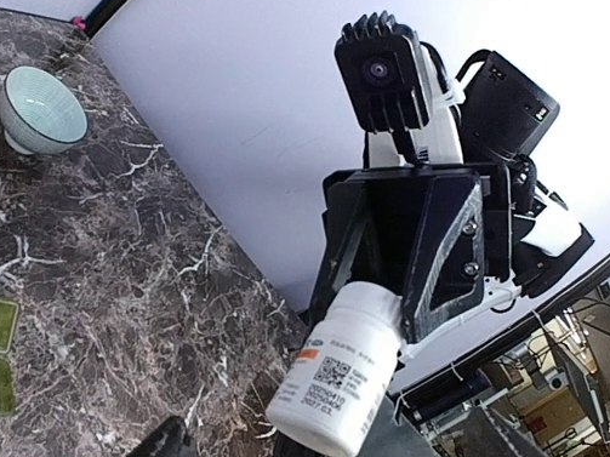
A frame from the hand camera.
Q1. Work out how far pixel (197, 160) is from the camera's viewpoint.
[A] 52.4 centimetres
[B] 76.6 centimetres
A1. [B]

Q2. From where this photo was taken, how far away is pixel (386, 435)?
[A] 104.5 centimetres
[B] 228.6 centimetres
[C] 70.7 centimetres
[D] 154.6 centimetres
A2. [C]

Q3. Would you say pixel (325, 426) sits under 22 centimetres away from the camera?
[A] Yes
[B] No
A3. [A]

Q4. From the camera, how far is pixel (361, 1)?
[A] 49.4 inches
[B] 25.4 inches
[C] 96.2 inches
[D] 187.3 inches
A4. [B]

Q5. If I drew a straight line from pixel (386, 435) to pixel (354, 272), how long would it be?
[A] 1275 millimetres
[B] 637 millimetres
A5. [B]

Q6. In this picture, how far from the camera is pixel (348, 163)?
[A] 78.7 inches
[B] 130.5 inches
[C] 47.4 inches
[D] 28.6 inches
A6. [D]

